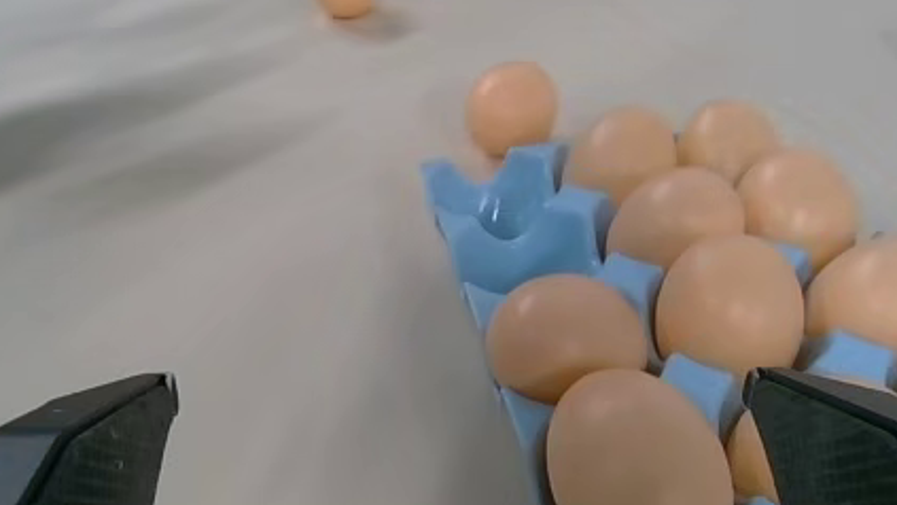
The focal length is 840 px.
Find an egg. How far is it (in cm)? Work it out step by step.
Pixel: (639, 482)
Opposite edges: (552, 490), (723, 458)
Span in the image = √((723 − 552)² + (490 − 458)²) = 174 px
Real span ≈ 4.1 cm
Depth = focal length × real span ÷ span in the image = 840 × 4.1 ÷ 174 = 19.8 cm
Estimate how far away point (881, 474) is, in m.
0.076
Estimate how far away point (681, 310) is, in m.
0.246
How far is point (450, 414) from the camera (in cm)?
26.6
